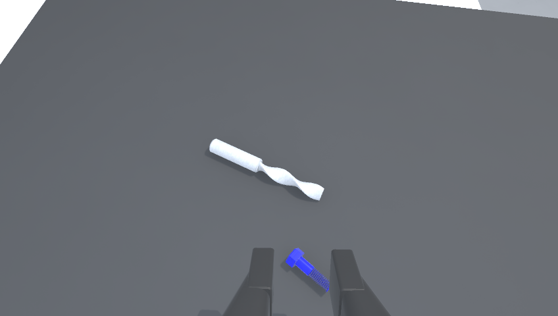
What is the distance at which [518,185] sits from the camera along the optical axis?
0.242 metres

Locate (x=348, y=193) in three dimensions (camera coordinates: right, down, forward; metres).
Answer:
(0.043, 0.022, 0.233)

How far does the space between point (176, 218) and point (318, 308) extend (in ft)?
0.309

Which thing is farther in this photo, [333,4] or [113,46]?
[333,4]

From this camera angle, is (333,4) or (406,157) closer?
(406,157)

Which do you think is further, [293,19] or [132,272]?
[293,19]

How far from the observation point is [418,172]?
0.244 metres

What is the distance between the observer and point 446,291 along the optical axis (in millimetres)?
204

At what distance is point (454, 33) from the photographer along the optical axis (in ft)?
1.050

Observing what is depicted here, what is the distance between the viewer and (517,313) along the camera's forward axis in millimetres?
200

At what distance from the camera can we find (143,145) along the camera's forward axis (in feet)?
0.801

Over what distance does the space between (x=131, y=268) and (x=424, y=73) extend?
246 millimetres

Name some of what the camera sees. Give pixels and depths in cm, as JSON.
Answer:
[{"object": "bolt", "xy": [306, 267], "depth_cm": 20.0}]

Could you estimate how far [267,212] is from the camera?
0.224 metres

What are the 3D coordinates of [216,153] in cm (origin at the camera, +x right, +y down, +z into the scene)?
(-3.9, -0.3, 23.8)

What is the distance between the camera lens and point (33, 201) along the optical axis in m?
0.220

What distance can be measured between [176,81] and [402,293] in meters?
0.204

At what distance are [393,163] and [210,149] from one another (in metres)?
0.119
